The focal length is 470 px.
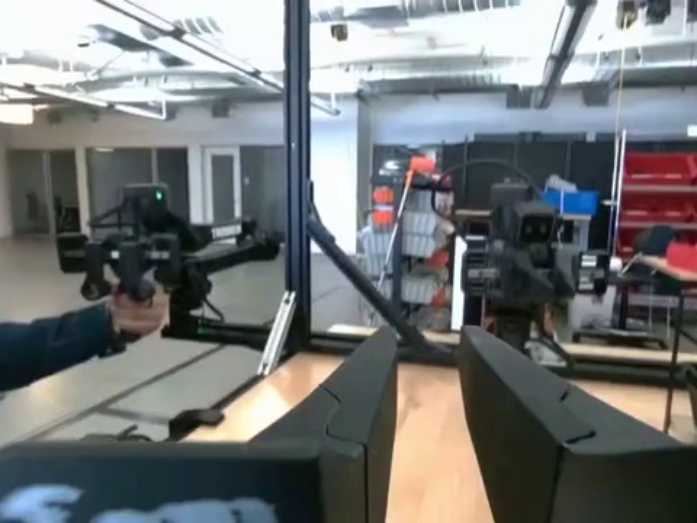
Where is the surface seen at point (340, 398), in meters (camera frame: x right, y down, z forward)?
(-0.001, 0.020, 0.070)

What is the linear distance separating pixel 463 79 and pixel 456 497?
476.5 centimetres

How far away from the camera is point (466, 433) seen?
534 millimetres

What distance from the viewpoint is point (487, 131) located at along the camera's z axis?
4643 millimetres

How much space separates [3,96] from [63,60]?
766 mm

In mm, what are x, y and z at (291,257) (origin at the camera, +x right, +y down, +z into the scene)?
(-93, -6, 788)

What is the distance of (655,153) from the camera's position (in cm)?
377.1

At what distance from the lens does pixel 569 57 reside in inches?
159.35

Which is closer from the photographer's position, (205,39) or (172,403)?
(172,403)

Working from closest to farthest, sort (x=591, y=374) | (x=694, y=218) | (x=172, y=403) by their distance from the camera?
1. (x=591, y=374)
2. (x=172, y=403)
3. (x=694, y=218)

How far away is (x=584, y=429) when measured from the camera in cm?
5.8

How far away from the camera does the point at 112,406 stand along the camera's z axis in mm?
2504

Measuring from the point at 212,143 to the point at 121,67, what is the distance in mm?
1092

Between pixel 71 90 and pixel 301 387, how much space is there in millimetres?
5311

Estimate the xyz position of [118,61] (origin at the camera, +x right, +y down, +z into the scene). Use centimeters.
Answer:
(-219.1, -190.7, 464.3)

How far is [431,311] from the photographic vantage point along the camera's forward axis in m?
2.869

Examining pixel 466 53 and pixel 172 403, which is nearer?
pixel 172 403

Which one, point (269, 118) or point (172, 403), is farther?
point (269, 118)

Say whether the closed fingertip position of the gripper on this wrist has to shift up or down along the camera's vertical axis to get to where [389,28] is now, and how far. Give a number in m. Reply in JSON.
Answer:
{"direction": "up", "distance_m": 2.011}

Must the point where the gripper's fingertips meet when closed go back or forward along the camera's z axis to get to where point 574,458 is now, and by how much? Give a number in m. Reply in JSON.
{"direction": "back", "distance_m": 0.054}

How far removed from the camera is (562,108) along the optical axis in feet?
14.683

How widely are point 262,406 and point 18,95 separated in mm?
5626

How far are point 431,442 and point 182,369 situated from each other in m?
2.767

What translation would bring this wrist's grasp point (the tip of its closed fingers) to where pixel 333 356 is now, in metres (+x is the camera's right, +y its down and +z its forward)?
(-0.043, 0.140, 0.683)

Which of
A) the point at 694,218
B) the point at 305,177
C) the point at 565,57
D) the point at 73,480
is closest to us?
the point at 73,480

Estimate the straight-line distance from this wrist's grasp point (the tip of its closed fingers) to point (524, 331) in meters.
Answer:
0.637

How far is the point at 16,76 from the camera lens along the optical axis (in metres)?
4.701
